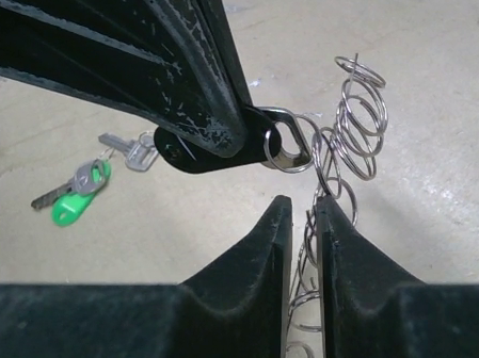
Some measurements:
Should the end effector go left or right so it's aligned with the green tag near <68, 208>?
Left.
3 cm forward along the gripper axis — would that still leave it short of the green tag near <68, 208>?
Yes.
